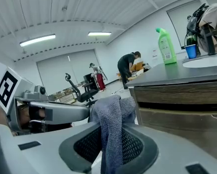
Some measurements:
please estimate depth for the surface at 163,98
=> About 175 millimeters from the camera.
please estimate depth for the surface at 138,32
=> About 3001 millimeters from the camera.
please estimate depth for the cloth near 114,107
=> About 96 millimeters from the camera.
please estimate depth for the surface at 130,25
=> About 3020 millimeters from the camera.
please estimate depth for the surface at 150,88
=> About 196 millimeters from the camera.
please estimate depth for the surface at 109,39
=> About 4392 millimeters from the camera.
